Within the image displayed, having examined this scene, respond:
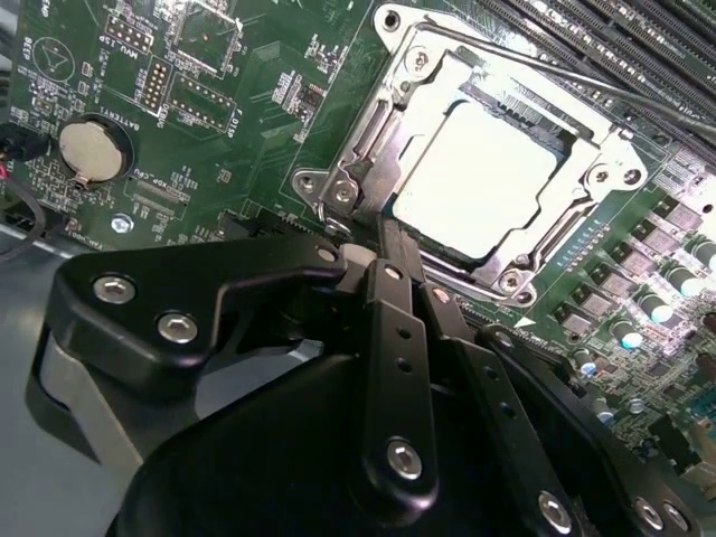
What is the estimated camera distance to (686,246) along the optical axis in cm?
16.2

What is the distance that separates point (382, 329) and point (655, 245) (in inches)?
4.74

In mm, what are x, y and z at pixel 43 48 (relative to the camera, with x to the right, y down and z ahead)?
(-96, -67, 135)

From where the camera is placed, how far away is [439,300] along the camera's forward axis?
0.402 ft

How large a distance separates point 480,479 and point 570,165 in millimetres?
107

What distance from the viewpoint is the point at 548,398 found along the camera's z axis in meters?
0.10

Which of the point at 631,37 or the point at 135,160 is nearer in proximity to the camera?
the point at 631,37

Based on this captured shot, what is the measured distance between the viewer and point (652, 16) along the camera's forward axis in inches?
4.88

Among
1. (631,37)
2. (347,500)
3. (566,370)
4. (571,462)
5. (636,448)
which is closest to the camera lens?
(347,500)

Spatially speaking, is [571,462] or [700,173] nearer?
[571,462]

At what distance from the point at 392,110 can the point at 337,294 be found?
63 mm

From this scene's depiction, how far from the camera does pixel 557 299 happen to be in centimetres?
17.5

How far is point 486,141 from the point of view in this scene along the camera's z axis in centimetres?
13.6

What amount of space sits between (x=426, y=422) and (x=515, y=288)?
107 mm

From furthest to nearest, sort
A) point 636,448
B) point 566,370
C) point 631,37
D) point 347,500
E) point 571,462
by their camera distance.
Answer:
point 636,448, point 566,370, point 631,37, point 571,462, point 347,500

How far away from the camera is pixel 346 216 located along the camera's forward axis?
0.508 ft

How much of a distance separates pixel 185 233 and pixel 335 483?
127mm

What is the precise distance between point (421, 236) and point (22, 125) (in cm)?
14.0

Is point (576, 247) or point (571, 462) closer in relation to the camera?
point (571, 462)

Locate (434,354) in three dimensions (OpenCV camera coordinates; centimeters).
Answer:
(1.9, 2.1, 10.5)

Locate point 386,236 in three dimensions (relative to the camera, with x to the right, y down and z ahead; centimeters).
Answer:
(1.0, -0.9, 14.2)

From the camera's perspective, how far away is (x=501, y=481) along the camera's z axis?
6.8 cm

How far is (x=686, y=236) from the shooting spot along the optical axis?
16.0cm
